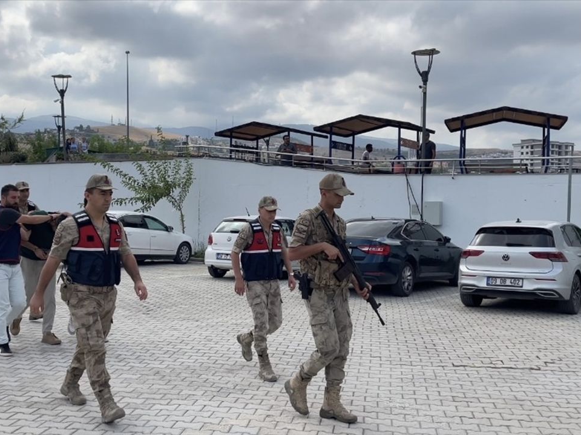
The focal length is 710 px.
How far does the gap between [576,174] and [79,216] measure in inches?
584

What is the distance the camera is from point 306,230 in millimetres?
5670

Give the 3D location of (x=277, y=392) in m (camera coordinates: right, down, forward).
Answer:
(-0.12, 1.62, 6.59)

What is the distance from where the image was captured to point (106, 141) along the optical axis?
48.4 meters

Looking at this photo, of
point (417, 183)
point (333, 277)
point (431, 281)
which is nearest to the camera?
point (333, 277)

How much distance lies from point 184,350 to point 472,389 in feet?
11.1

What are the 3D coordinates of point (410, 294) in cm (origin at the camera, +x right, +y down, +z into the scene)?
(234, 151, 1401)

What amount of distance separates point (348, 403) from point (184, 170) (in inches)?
700

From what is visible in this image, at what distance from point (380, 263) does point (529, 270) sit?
270 centimetres

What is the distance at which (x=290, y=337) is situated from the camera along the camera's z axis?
932 cm

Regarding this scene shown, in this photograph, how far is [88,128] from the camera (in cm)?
7849

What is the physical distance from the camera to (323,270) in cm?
565

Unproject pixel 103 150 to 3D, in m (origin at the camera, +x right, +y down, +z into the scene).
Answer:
(-10.91, -3.93, 41.13)

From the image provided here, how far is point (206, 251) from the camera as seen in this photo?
53.1ft

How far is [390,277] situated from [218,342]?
514 cm

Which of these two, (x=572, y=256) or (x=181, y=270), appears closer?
(x=572, y=256)

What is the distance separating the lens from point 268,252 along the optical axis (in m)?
7.47

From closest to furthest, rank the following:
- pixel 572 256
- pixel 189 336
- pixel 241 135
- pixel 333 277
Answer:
1. pixel 333 277
2. pixel 189 336
3. pixel 572 256
4. pixel 241 135

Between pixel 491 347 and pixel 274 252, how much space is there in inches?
130

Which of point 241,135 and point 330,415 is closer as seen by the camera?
point 330,415

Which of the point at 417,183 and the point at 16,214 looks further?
the point at 417,183

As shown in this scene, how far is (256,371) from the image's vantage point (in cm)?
741

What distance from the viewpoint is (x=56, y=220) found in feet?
26.4
